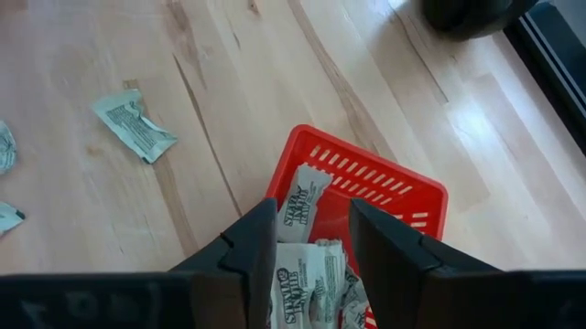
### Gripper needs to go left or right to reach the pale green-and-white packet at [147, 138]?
It's left for the pale green-and-white packet at [147, 138].

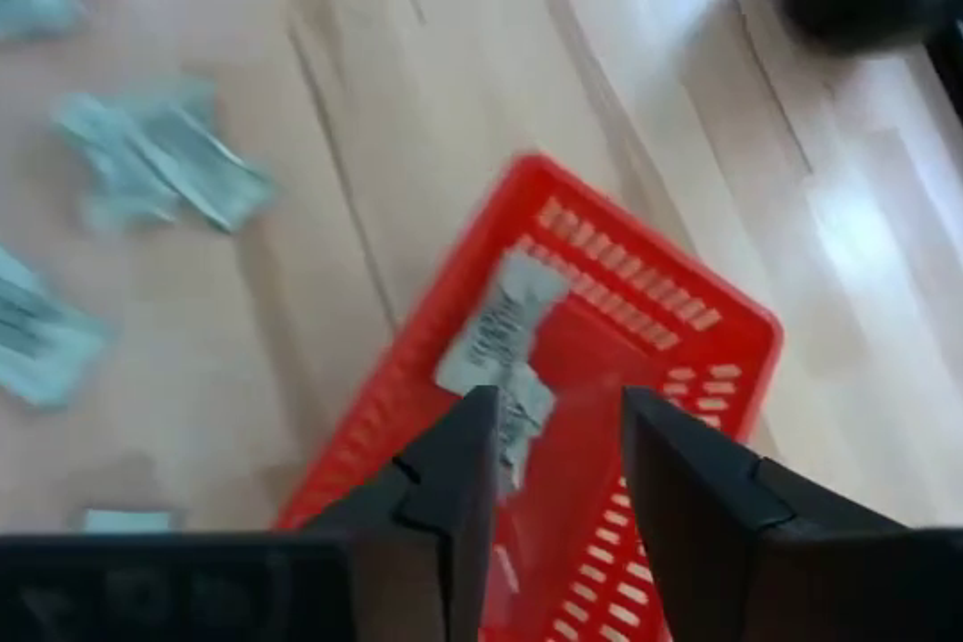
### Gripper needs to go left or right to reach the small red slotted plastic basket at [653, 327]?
It's right for the small red slotted plastic basket at [653, 327].

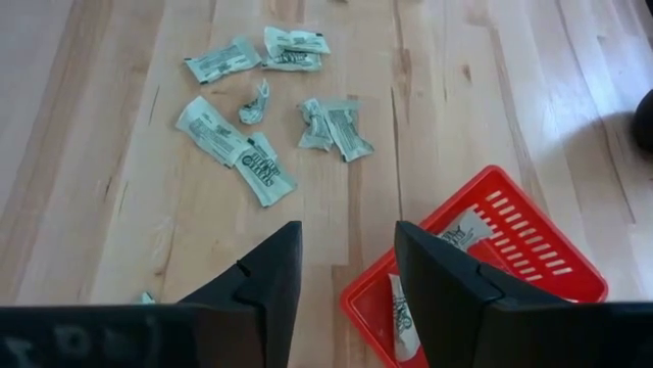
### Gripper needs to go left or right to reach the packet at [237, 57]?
It's left for the packet at [237, 57].

